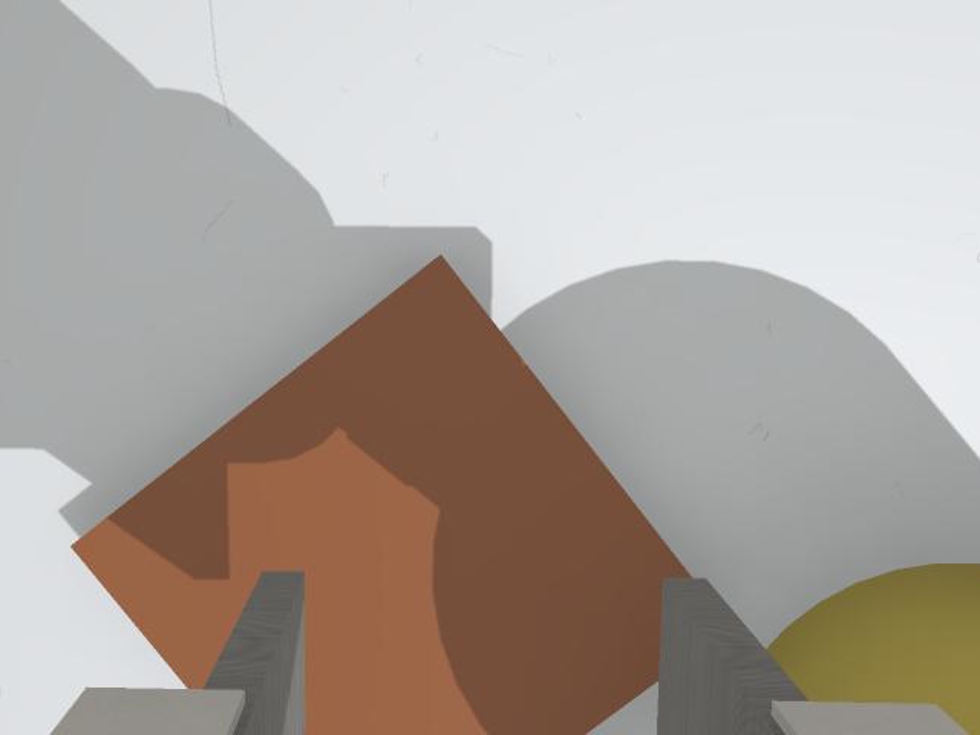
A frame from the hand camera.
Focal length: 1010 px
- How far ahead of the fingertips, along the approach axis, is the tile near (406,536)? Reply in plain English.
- Counting only the direction the gripper points, the tile near (406,536) is ahead of the jaw tips by 30 millimeters.
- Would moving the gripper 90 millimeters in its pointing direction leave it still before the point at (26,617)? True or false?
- false
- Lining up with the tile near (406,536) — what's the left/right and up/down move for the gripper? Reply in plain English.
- The gripper is lined up with the tile near (406,536) once it moves 11 millimeters to the left and 8 millimeters up.
